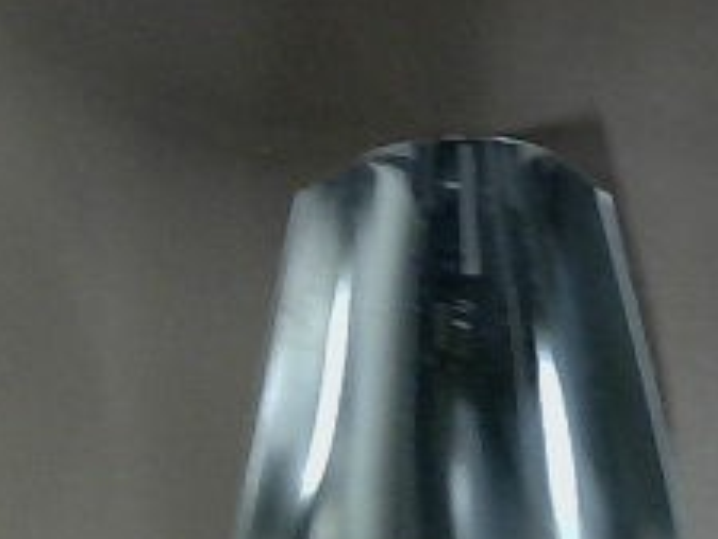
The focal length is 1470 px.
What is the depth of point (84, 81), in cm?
34.9
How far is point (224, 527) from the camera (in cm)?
34.6
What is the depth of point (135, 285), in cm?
34.8
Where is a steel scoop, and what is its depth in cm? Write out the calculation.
Location: (457, 492)
Edge pixels: (237, 537), (681, 537)
Span in the image = 681 - 237 = 444 px
Real span ≈ 9.7 cm
Distance = focal length × real span / span in the image = 1470 × 9.7 / 444 = 32.1 cm
